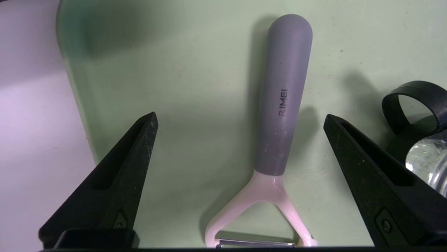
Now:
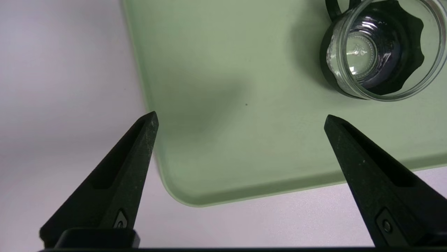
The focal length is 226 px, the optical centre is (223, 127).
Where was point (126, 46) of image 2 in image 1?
hidden
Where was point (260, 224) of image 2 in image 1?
out of view
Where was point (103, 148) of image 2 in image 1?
out of view
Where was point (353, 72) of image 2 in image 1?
hidden
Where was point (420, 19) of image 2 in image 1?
out of view
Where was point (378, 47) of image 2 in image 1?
out of view
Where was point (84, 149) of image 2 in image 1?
out of view
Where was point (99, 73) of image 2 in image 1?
hidden
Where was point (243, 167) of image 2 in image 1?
out of view
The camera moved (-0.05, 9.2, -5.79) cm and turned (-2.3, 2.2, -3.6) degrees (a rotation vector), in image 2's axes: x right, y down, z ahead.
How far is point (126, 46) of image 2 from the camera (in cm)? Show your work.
Match in image 1: hidden, so can't triangulate
Depth by eye ≈ 20.2 cm
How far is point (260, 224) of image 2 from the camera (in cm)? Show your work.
Match in image 1: out of view, so can't triangulate
Depth by eye ≈ 23.0 cm
